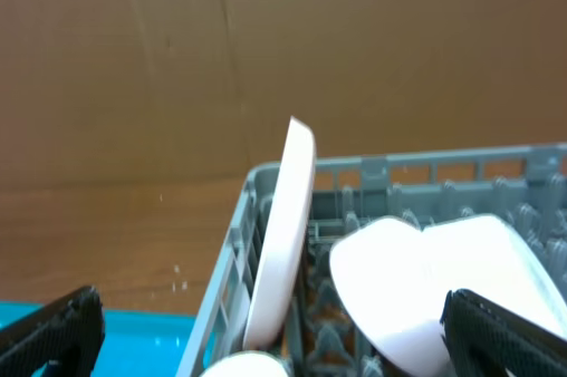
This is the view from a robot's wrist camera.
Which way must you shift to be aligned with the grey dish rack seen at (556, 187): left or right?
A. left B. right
B. right

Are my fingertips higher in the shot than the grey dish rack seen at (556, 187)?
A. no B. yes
A. no

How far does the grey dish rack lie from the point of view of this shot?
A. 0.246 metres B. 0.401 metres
B. 0.401 metres

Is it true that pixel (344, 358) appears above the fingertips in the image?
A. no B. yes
A. no

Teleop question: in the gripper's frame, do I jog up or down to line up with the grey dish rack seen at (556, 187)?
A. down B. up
A. down

